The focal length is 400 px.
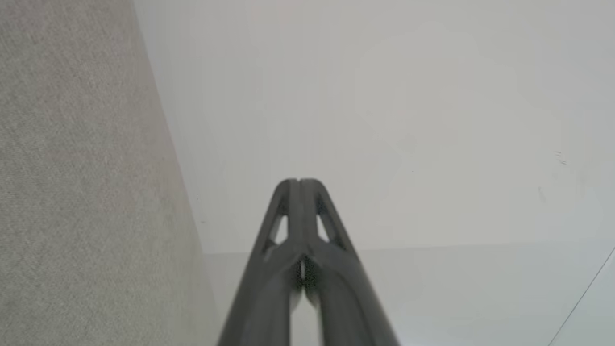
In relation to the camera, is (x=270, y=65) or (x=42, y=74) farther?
(x=270, y=65)

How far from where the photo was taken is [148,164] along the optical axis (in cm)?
36.7

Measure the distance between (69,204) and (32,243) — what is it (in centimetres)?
3.5

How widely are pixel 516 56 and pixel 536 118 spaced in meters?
0.110

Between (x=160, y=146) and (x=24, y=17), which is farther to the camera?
(x=160, y=146)

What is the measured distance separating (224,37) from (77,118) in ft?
1.025

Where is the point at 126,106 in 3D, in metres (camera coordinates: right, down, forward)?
(-0.150, -0.055, 0.319)

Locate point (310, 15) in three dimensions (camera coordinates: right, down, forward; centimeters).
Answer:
(0.3, -20.6, 50.0)

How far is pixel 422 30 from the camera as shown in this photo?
51.3 cm

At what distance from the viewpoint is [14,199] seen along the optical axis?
191 mm

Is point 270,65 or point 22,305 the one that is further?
point 270,65

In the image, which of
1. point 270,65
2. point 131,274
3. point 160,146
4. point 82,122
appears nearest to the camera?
point 82,122

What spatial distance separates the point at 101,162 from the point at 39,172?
6.7 cm

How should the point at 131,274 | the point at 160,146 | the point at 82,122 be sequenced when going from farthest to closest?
1. the point at 160,146
2. the point at 131,274
3. the point at 82,122

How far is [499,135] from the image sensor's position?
2.012ft

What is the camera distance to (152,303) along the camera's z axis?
370 millimetres

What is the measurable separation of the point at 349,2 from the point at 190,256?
384 millimetres

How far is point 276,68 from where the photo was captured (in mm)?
547

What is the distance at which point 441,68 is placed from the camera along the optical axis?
54.7 cm

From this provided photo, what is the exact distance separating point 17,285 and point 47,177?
2.21 inches

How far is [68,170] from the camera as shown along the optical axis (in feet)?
0.771

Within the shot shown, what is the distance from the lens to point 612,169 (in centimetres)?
64.4

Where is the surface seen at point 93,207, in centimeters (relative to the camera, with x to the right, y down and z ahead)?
(-14.3, 2.3, 26.3)
